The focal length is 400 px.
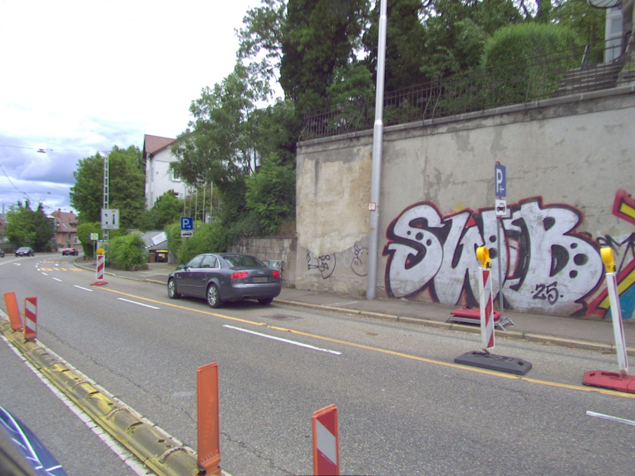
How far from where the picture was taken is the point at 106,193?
48.6 metres

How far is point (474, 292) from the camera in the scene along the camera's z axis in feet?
29.4

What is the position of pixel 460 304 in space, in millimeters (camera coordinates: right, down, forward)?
(3376, 1535, 9215)

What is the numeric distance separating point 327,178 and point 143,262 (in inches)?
797

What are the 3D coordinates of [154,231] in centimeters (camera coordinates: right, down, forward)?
(-1921, -72, 4777)

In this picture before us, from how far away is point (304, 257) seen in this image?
13.1 metres

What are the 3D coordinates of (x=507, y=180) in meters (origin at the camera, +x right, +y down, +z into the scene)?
(4.17, -1.23, 8.51)

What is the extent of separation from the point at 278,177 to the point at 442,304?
298 inches

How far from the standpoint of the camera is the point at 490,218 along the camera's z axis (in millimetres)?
8736

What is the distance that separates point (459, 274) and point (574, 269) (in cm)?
236

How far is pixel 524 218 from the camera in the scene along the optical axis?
8.22 meters

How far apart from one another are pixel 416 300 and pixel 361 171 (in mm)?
3862

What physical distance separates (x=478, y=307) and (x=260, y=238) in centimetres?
853

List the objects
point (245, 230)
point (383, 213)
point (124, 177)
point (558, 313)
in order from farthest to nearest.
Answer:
point (124, 177) → point (245, 230) → point (383, 213) → point (558, 313)

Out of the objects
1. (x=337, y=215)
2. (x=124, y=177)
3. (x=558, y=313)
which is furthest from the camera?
(x=124, y=177)

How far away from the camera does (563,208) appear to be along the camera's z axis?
775cm

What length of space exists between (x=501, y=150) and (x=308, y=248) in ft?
21.5

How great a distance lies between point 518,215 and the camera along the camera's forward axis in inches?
329

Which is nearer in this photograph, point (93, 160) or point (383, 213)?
point (383, 213)

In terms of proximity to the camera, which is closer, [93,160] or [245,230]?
[245,230]

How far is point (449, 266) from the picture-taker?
30.8ft

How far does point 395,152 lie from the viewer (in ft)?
34.4

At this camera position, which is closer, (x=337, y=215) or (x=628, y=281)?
(x=628, y=281)
